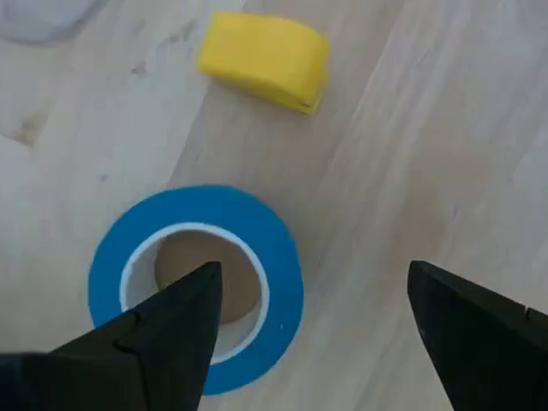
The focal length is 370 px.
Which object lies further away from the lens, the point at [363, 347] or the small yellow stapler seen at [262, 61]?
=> The point at [363, 347].
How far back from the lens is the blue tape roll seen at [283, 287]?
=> 4.0 inches.
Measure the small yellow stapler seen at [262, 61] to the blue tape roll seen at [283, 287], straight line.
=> 2.3 inches.
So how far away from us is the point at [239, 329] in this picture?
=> 4.5 inches.
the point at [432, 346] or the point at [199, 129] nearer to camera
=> The point at [432, 346].
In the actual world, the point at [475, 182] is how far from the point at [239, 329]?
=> 3.6 inches.
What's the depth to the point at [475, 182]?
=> 4.8 inches.
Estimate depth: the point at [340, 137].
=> 4.8 inches.
